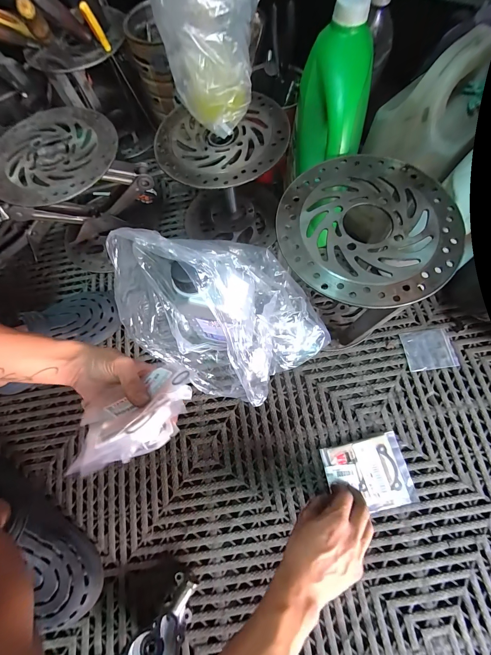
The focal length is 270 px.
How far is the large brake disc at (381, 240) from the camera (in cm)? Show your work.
Opposite edges: (276, 231), (465, 231)
True size ≈ 22.8 cm
Size in pixels = 465 - 276 = 189 px
Depth = focal length × true size / size in pixels = 270 × 22.8 / 189 = 32.6 cm
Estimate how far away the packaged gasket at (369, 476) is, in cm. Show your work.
Opposite edges: (328, 485), (406, 466)
True size ≈ 12.8 cm
Size in pixels = √((406 - 328)² + (485 - 466)²) = 80 px
Depth = focal length × true size / size in pixels = 270 × 12.8 / 80 = 43.2 cm
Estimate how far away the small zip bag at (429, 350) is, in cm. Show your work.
Opposite edges: (404, 353), (453, 346)
True size ≈ 8.9 cm
Size in pixels = √((453 - 404)² + (353 - 346)²) = 49 px
Depth = focal length × true size / size in pixels = 270 × 8.9 / 49 = 49.0 cm
